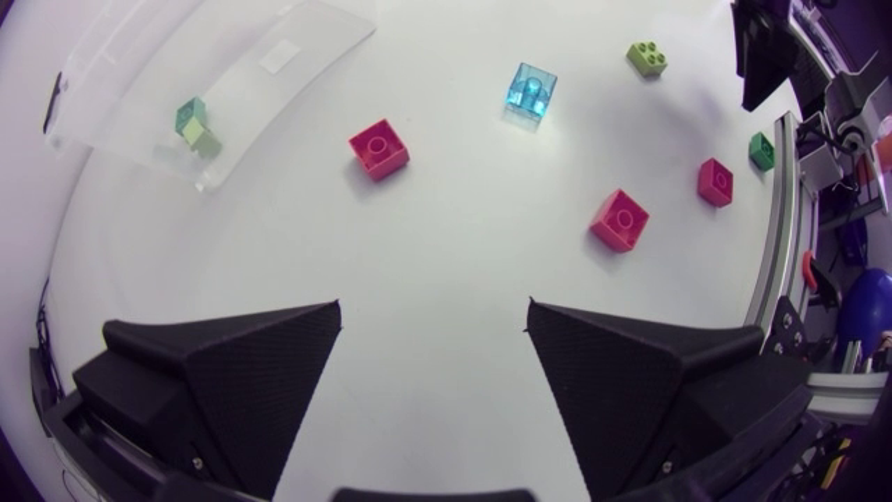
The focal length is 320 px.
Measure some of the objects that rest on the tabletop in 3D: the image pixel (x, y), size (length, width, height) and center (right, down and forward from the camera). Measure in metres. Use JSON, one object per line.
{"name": "red toy block", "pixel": [620, 221], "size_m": [0.037, 0.036, 0.022], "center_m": [0.123, -0.018, 0.203]}
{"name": "translucent blue toy block", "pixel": [530, 92], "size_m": [0.035, 0.031, 0.022], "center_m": [0.069, -0.124, 0.221]}
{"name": "red toy block", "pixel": [378, 148], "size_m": [0.036, 0.032, 0.023], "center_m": [-0.047, -0.070, 0.216]}

